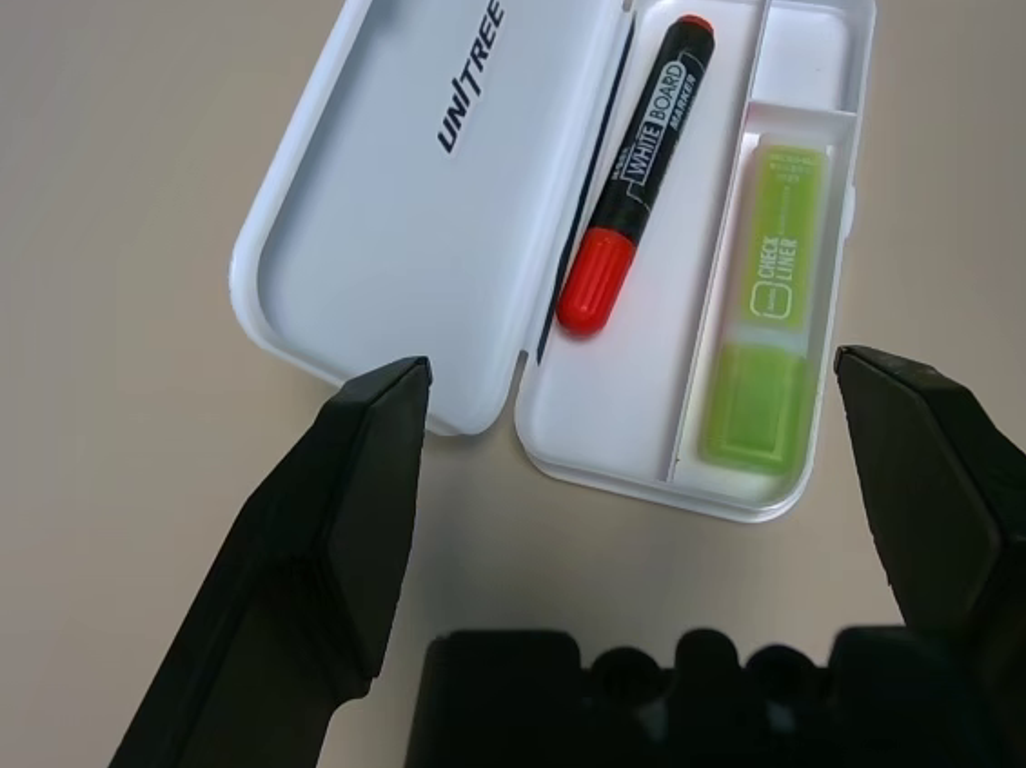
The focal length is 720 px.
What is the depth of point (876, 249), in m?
0.235
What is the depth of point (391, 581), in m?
0.096
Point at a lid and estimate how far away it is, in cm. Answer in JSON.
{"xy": [405, 231], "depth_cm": 18.5}
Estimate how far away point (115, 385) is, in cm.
23.1
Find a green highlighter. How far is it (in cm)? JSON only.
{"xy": [756, 422], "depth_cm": 20.4}
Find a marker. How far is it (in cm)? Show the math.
Position in the image: (627, 198)
Endpoints: (614, 167), (660, 184)
Apparent span = √((660 - 614)² + (184 - 167)²) = 49 px
True span ≈ 1.6 cm
Distance = focal length × true span / apparent span = 720 × 1.6 / 49 = 23.5 cm
